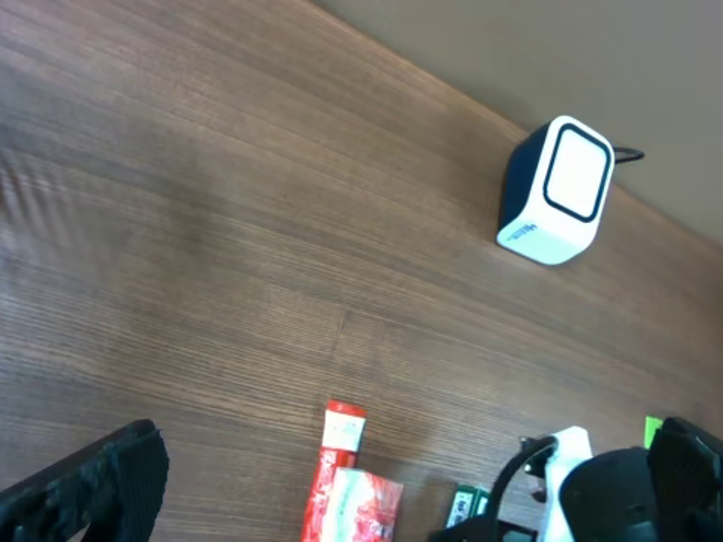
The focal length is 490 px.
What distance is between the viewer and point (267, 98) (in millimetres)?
423

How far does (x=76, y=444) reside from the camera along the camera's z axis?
0.30m

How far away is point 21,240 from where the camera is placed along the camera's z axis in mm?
321

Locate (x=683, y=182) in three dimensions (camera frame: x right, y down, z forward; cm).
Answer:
(40.4, -11.1, 57.4)

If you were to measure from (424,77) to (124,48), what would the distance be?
0.28 meters

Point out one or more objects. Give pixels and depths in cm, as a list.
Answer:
- scanner [558,190]: 44.5 cm

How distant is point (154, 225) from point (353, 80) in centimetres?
23.1

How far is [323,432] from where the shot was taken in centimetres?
36.0

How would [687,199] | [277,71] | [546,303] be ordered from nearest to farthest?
[277,71]
[546,303]
[687,199]

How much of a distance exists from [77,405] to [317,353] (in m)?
0.15

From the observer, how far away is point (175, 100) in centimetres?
39.0

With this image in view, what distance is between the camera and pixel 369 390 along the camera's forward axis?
384 millimetres

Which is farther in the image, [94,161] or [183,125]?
[183,125]

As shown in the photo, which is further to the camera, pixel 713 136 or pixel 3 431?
pixel 713 136

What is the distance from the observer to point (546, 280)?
498 mm

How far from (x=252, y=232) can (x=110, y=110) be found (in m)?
0.13

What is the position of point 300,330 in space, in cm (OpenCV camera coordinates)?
(-4.5, 4.5, 37.6)

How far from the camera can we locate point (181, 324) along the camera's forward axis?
344mm
